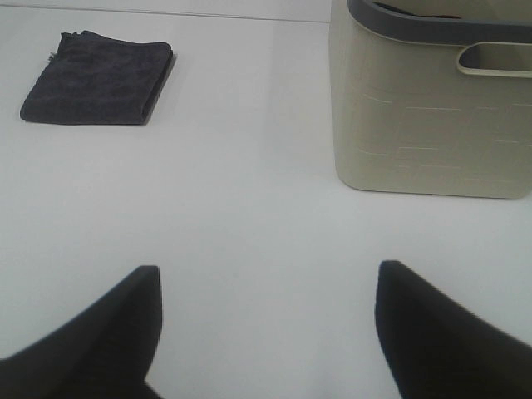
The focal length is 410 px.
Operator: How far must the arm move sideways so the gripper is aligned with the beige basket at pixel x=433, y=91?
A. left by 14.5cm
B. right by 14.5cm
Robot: B.
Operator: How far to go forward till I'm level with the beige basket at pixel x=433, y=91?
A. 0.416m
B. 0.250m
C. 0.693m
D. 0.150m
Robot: B.
